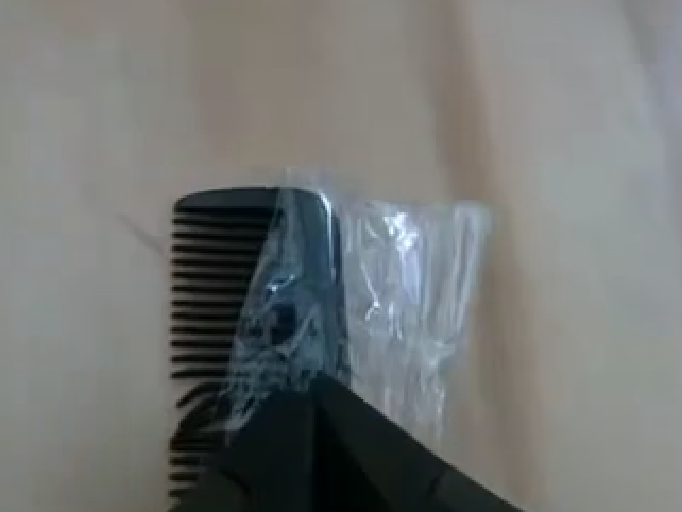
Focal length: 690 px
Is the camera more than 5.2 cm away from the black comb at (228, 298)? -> Yes.
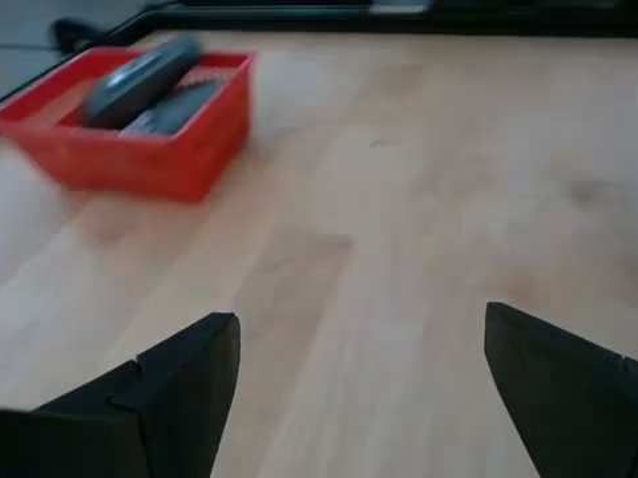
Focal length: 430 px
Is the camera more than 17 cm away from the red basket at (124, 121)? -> Yes.
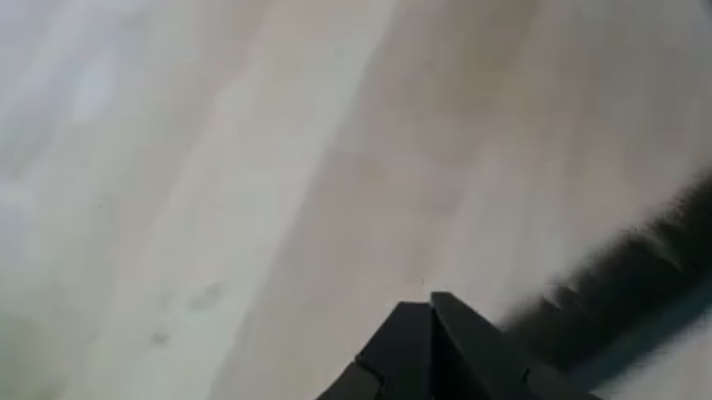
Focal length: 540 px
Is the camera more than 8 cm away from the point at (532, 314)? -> Yes.
